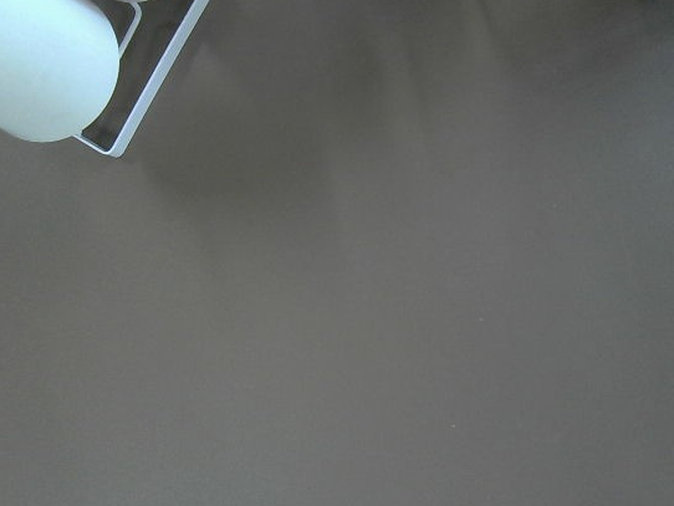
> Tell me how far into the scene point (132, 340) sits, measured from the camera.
36.2 centimeters
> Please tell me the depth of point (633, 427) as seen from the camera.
34.1 centimeters
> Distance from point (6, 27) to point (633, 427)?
37.6 centimeters
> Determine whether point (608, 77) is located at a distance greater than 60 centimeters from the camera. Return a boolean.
False
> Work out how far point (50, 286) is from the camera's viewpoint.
36.5 centimeters
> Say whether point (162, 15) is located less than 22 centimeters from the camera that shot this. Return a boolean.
False
